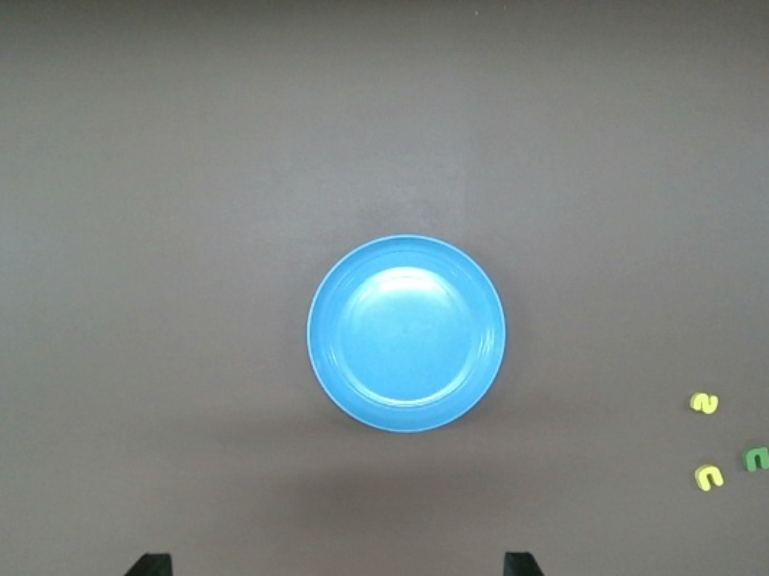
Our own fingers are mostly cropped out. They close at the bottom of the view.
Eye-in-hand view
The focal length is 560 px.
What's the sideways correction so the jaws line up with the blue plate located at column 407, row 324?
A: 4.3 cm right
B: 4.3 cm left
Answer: A: 4.3 cm right
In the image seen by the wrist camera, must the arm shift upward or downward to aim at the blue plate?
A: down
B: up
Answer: B: up
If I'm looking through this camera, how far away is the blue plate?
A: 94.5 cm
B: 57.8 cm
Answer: B: 57.8 cm
